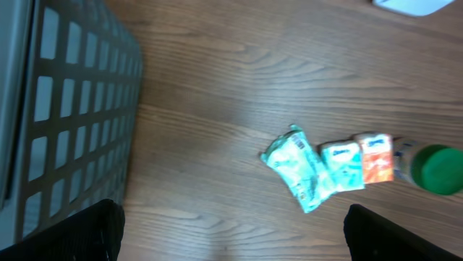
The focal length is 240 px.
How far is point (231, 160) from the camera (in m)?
0.384
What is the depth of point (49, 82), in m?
0.122
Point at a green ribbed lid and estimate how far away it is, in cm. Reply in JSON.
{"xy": [438, 162], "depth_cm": 30.6}
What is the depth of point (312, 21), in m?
0.358
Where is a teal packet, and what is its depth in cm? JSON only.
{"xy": [290, 156], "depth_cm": 36.2}
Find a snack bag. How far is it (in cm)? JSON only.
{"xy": [341, 153], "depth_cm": 35.9}
